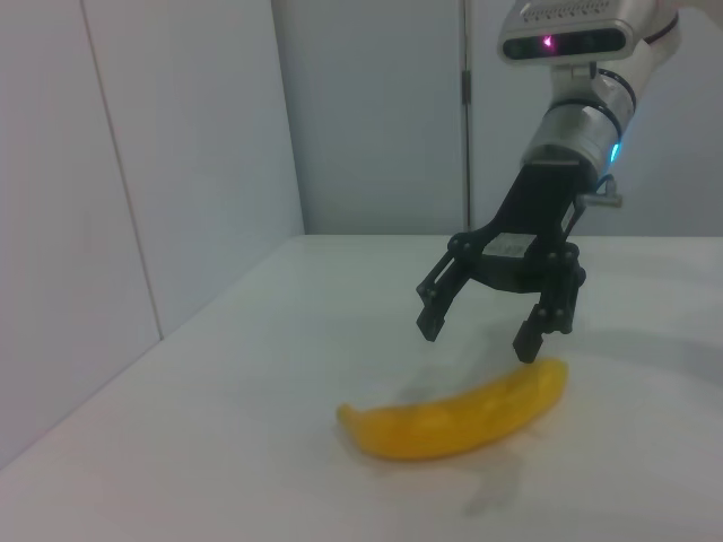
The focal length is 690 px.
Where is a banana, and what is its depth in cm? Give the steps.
Pixel: (453, 426)
Edge pixels: (352, 439), (562, 393)
Apparent size = √((562 − 352)² + (439 − 393)²) = 215 px
Physical size ≈ 16.0 cm
Distance from the camera = focal length × physical size / apparent size = 690 × 16.0 / 215 = 51.3 cm
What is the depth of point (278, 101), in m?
0.91
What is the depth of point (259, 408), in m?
0.55
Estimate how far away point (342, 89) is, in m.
0.91
